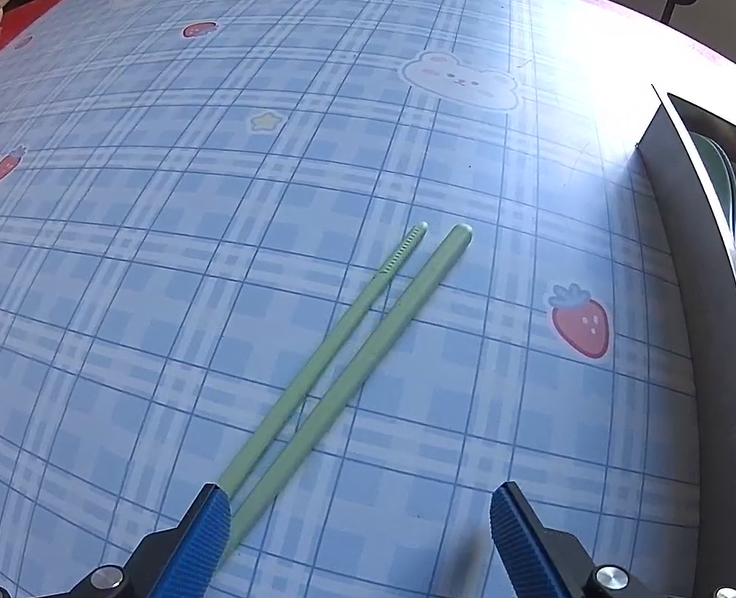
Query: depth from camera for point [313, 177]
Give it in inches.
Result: 7.2 in.
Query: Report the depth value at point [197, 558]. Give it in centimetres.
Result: 8.4 cm.
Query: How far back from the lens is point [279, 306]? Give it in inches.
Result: 6.0 in.
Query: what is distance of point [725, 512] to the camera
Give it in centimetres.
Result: 10.0 cm.
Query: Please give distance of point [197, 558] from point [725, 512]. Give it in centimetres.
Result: 16.1 cm.
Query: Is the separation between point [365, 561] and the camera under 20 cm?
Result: Yep.
